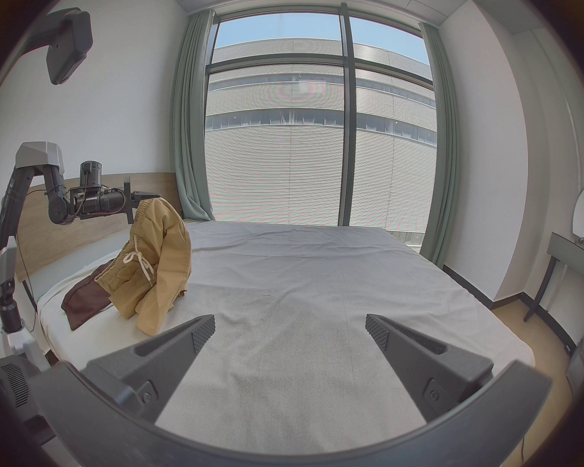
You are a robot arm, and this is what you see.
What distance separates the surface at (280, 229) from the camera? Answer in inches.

About 50.9 in

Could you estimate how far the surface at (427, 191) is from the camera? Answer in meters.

About 1.328 m

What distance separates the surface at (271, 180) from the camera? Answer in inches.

About 58.1 in

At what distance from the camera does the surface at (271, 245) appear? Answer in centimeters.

About 95.3 cm

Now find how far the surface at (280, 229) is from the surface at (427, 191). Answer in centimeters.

About 150.6 cm

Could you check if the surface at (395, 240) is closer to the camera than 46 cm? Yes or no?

No

